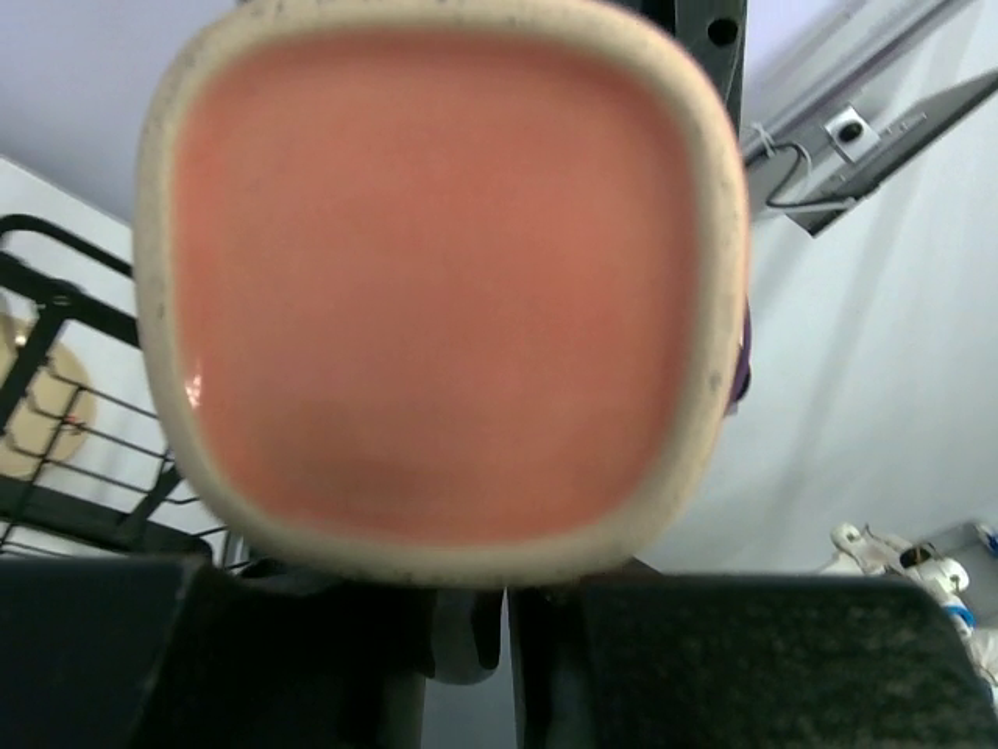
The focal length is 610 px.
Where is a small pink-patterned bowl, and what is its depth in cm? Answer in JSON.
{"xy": [442, 230], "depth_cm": 5.4}
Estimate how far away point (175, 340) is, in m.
0.053
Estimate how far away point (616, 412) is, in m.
0.058
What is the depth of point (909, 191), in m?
0.963
